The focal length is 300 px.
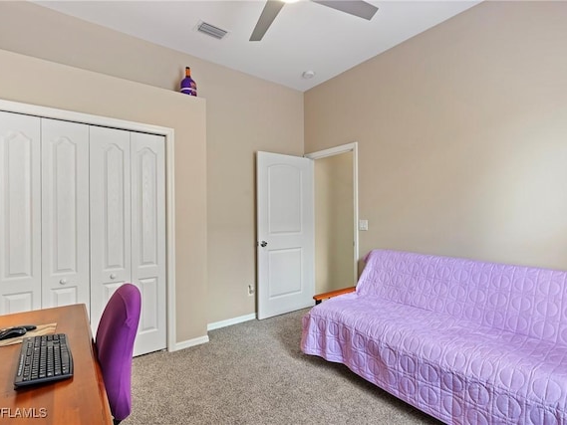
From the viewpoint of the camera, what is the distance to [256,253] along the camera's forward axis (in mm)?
3579

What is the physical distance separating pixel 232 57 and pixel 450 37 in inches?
81.7

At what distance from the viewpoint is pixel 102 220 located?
2.47 meters

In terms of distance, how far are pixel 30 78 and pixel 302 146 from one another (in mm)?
2760

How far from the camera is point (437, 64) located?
255 cm

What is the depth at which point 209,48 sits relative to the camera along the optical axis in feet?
9.97

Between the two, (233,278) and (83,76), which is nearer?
(83,76)

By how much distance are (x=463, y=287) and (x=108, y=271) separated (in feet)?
9.05

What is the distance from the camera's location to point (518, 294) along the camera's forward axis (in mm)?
1885

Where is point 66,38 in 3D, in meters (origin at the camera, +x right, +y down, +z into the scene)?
(-1.79, -1.44, 2.58)

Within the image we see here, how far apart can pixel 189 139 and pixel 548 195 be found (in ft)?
9.43

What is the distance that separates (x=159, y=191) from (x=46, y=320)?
1.43m

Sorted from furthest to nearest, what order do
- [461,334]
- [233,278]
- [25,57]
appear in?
[233,278]
[25,57]
[461,334]

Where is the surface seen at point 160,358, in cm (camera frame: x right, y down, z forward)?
(-104, 124, 261)

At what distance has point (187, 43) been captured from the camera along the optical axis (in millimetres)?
2958

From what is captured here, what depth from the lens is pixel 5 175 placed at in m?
2.12

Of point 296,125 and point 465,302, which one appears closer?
point 465,302

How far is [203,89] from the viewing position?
3267 mm

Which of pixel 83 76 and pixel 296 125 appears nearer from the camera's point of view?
pixel 83 76

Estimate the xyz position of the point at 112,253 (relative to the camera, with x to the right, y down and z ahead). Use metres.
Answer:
(-1.39, 0.33, 2.52)

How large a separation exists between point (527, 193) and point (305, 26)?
2.22m

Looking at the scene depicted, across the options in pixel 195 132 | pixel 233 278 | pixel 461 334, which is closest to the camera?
pixel 461 334

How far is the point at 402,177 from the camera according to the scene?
112 inches
